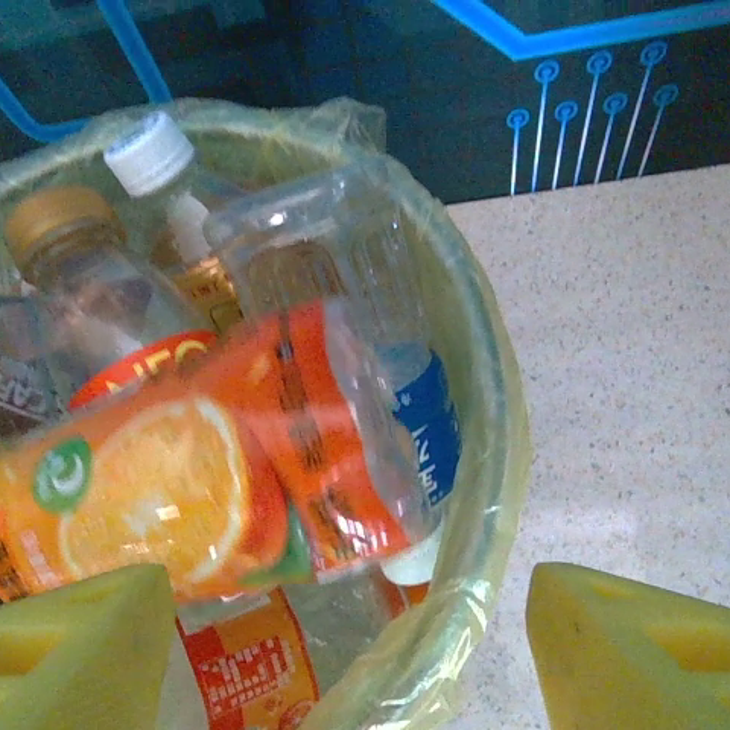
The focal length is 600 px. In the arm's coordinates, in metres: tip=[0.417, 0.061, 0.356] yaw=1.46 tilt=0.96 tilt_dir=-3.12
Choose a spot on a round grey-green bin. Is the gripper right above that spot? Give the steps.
Round grey-green bin: pixel (403, 683)
Where the gripper would land: (396, 628)
Offset right in the picture ≈ 0.001 m
Offset up in the picture ≈ -0.013 m
Picture right, in the arm's axes = (cos(yaw), sin(yaw)) = (cos(1.46), sin(1.46)) = (0.111, 0.994)
Picture up, in the arm's axes = (-sin(yaw), cos(yaw)) = (-0.994, 0.111)
Move = offset right × picture right + offset up × picture up = 0.001 × (0.111, 0.994) + (-0.013) × (-0.994, 0.111) = (0.013, 0.000) m
Target = tip + move = (0.417, 0.061) + (0.013, 0.000) = (0.430, 0.061) m
Length of the move = √(0.013² + 0.000²) = 0.013 m
Lined up (within 0.02 m)? 0.013 < 0.02, so yes
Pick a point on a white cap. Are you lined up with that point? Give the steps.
White cap: pixel (152, 152)
Where the gripper would land: (396, 628)
Offset right in the picture ≈ -0.078 m
Offset up in the picture ≈ 0.157 m
Picture right, in the arm's axes = (cos(yaw), sin(yaw)) = (cos(1.46), sin(1.46)) = (0.111, 0.994)
Picture up, in the arm's axes = (-sin(yaw), cos(yaw)) = (-0.994, 0.111)
Move = offset right × picture right + offset up × picture up = -0.078 × (0.111, 0.994) + 0.157 × (-0.994, 0.111) = (-0.165, -0.060) m
Target = tip + move = (0.417, 0.061) + (-0.165, -0.060) = (0.252, 0.001) m
Length of the move = √((-0.165)² + (-0.060)²) = 0.176 m
Lined up (within 0.02 m)? 0.176 ≥ 0.02, so no
